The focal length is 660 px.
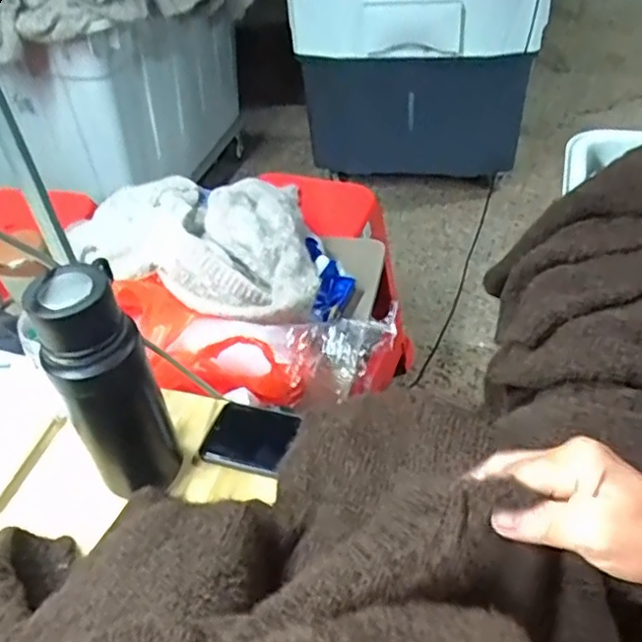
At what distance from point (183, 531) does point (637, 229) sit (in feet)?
1.80

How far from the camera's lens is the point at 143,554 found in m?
0.48

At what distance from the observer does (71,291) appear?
0.52m

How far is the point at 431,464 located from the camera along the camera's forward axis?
572 mm

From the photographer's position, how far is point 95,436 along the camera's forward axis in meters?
0.59

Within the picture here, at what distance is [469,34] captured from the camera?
1.82 meters

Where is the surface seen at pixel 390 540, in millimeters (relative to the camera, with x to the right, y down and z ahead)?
(37, 117, 351)

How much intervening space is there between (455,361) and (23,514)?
1.14m

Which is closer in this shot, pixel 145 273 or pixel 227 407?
pixel 227 407

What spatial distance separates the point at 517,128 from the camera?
2.31m

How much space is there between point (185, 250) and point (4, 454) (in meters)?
0.37

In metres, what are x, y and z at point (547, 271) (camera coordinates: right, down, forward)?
(0.260, -0.057, 0.750)

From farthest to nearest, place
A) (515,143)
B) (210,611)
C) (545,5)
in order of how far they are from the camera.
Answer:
(515,143) → (545,5) → (210,611)

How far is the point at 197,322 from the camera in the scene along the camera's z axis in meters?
0.86

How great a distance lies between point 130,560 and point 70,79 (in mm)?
1362

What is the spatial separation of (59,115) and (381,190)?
982 millimetres

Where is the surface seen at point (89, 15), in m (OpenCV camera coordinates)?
(-0.501, -0.661, 1.419)

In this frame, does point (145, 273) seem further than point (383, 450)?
Yes

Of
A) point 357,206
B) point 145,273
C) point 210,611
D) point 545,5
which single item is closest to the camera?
point 210,611

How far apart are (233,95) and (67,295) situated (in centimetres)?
179.9

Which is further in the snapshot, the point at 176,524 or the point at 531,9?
the point at 531,9

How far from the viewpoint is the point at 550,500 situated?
33.4cm

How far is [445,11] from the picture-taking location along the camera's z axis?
5.869 ft
